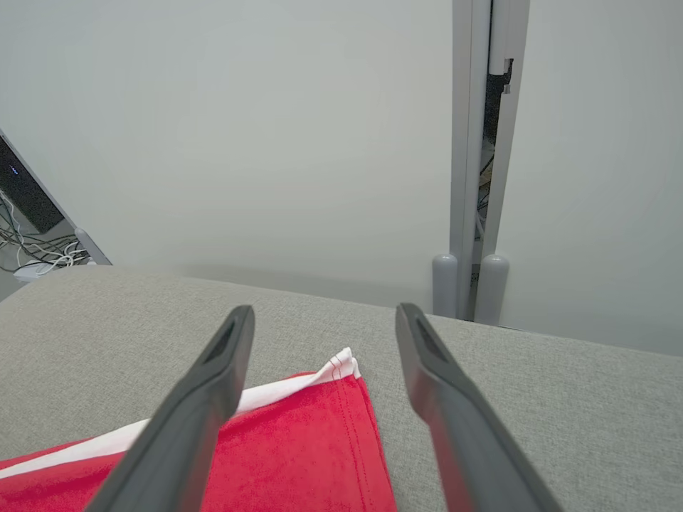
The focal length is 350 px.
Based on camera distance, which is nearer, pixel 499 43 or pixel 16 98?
pixel 499 43

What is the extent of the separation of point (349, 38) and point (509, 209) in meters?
0.292

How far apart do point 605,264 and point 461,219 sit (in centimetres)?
18.7

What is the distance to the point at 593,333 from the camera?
52.3 cm

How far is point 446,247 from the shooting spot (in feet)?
1.794

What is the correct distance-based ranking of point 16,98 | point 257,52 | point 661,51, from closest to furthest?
point 661,51 < point 257,52 < point 16,98

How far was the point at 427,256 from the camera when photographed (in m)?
0.569

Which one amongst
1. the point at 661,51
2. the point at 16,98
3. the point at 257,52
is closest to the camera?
the point at 661,51

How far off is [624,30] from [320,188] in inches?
15.23

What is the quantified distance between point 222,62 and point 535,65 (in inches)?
15.67

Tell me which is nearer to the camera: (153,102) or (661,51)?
(661,51)

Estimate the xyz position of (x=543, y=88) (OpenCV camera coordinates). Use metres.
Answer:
(0.213, -0.176, 0.391)

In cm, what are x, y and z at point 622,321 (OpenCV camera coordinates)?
(39.0, 9.2, 49.6)

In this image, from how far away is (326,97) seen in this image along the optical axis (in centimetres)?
48.6

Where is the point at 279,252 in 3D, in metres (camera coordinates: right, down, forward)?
(-0.124, -0.007, 0.691)

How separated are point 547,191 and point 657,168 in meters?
0.104

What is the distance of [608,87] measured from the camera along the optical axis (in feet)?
1.208

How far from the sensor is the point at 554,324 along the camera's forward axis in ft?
1.782

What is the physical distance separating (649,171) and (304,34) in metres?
0.422

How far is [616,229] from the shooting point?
17.18 inches

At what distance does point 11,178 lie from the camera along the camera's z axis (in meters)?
1.297

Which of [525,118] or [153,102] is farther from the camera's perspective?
[153,102]

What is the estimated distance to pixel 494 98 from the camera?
42.1 cm
